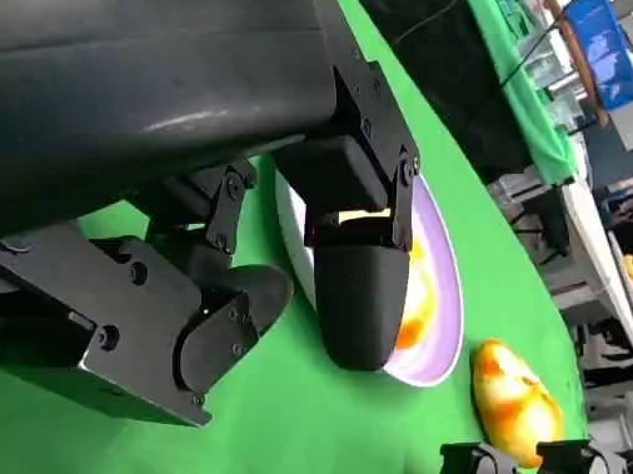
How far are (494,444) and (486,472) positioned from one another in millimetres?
131

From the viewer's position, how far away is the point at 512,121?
95.9 cm

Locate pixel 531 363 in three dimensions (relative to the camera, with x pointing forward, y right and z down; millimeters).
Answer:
(548, 247, 146)

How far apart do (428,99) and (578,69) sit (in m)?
0.324

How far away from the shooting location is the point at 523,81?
35.67 inches

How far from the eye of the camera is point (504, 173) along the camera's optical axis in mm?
1034

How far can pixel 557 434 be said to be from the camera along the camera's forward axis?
368 millimetres

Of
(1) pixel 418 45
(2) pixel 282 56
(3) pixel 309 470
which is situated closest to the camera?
(2) pixel 282 56

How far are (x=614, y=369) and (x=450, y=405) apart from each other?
9.858ft

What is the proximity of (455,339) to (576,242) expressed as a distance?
976 millimetres

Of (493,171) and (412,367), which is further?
(493,171)

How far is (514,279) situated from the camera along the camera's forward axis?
62.7 centimetres

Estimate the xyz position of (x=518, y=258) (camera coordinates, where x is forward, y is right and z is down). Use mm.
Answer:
(694, 291, 31)

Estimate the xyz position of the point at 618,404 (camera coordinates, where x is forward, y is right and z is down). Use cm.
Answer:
(242.6, 157.2, 87.6)

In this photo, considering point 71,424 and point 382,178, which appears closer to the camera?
point 382,178

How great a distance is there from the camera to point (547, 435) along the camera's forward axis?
14.27 inches

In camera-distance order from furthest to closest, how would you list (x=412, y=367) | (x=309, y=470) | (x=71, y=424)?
(x=412, y=367)
(x=309, y=470)
(x=71, y=424)

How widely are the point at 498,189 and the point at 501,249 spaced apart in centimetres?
47.3

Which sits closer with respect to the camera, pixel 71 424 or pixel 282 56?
pixel 282 56

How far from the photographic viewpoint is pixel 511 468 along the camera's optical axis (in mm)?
267

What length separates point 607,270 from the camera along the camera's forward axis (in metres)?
1.197

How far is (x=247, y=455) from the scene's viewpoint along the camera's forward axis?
197 millimetres

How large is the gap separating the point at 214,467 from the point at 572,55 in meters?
1.073
